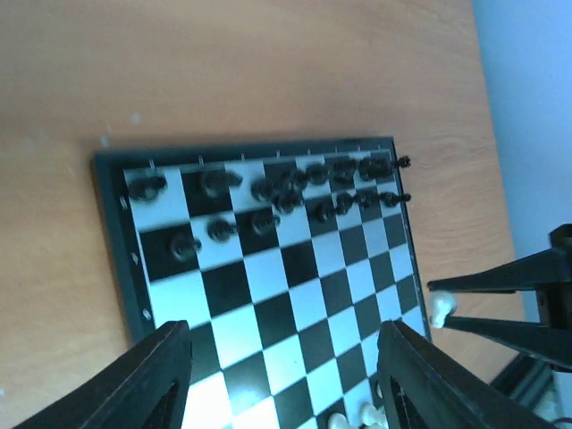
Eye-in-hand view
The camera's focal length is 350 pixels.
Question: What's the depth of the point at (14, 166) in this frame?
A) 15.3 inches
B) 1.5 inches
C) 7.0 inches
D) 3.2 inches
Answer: C

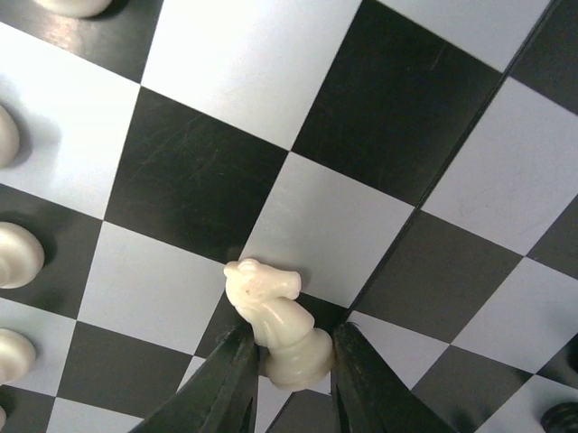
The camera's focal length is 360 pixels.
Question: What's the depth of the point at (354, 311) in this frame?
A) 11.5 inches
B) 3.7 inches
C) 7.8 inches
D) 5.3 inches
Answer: B

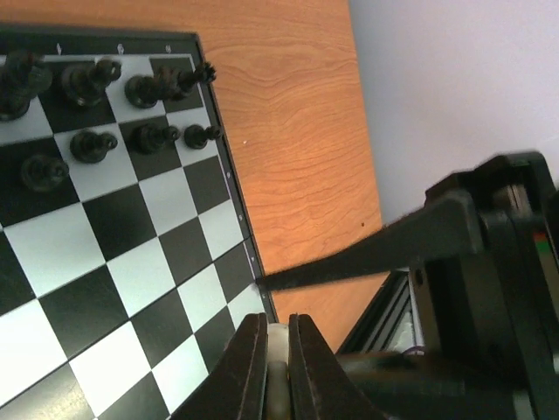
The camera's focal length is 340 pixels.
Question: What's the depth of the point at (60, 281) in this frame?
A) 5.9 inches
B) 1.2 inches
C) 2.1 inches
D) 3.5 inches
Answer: A

